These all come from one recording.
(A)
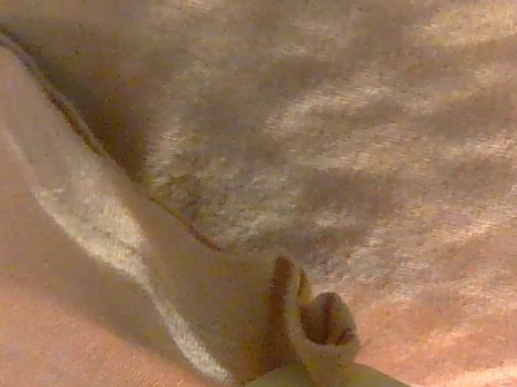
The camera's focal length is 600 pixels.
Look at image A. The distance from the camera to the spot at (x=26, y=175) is 112 millimetres.
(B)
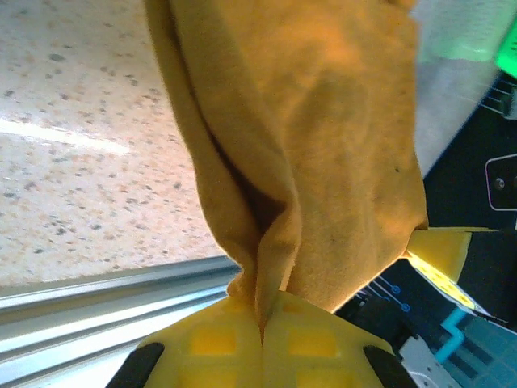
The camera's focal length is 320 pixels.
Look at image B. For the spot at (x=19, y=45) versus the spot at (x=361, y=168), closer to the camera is the spot at (x=19, y=45).
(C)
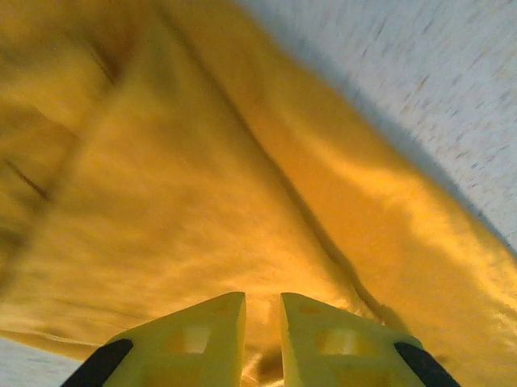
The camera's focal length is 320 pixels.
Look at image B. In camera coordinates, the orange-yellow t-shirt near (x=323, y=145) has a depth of 184 millimetres.
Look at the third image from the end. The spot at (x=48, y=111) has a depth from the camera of 107 millimetres.
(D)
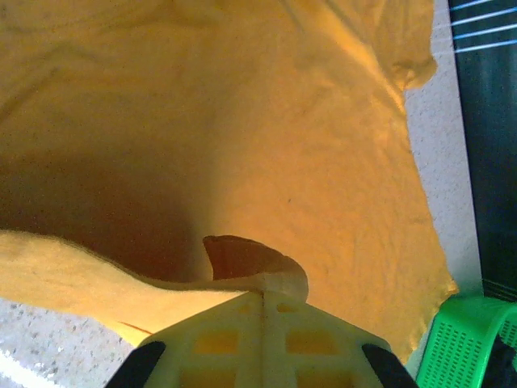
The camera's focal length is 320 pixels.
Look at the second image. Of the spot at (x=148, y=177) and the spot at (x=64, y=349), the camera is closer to the spot at (x=148, y=177).
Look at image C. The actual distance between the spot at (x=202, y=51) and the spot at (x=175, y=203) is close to 67 millimetres.
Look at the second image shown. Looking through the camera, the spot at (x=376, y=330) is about 422 millimetres away.
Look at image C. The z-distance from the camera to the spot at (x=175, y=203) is 144 millimetres.
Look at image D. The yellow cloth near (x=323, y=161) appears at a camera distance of 326 millimetres.
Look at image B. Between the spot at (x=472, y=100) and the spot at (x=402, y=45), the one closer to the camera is the spot at (x=402, y=45).
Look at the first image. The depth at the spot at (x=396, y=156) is 106 millimetres.
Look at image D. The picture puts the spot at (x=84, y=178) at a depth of 206 millimetres.
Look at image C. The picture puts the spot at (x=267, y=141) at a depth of 145 millimetres.
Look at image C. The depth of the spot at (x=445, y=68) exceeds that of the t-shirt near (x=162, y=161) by 34 millimetres.
